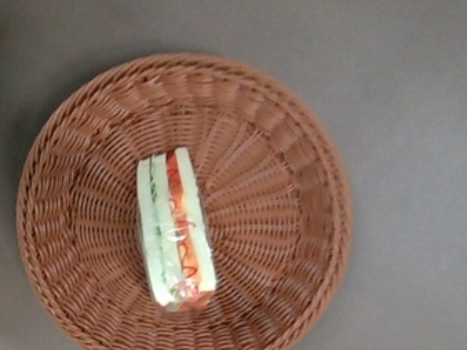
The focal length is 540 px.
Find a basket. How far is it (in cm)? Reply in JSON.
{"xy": [285, 179], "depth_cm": 48.6}
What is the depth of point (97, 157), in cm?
49.7
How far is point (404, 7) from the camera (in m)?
0.450
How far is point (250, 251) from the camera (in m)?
0.506
